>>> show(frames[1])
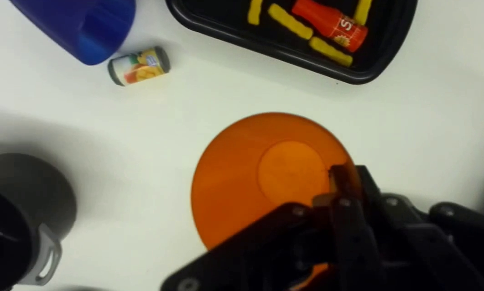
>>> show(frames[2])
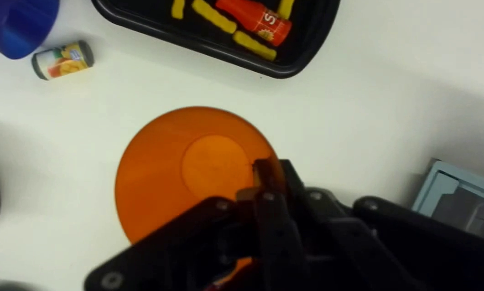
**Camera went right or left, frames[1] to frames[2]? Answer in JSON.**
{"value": "right"}

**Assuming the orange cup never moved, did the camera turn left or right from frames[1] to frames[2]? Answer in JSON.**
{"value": "right"}

